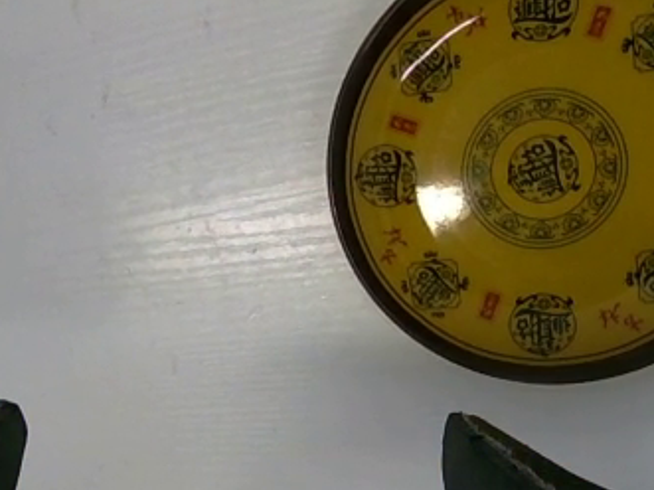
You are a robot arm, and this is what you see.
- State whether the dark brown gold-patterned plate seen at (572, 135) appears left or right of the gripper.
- Right
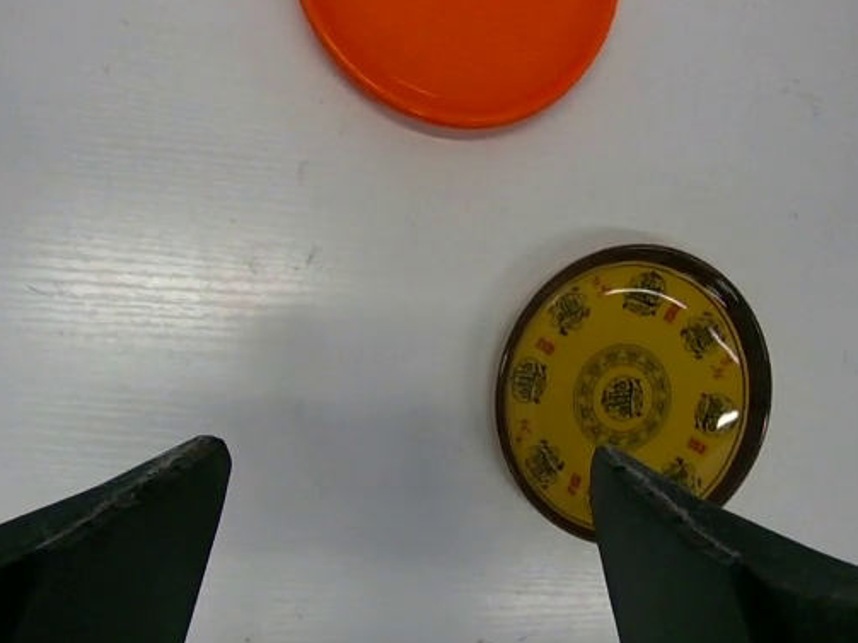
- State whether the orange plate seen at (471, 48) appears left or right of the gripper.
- Right
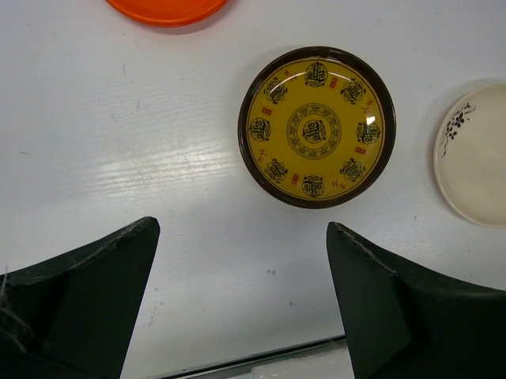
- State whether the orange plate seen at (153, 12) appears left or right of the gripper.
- Left
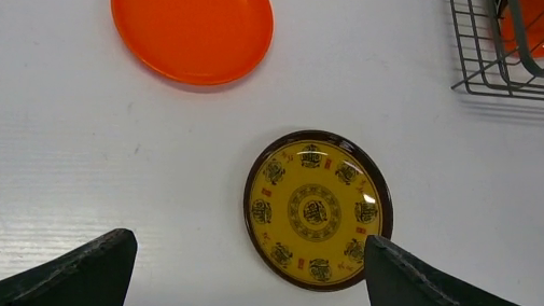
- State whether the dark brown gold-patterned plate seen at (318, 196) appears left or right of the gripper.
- Right
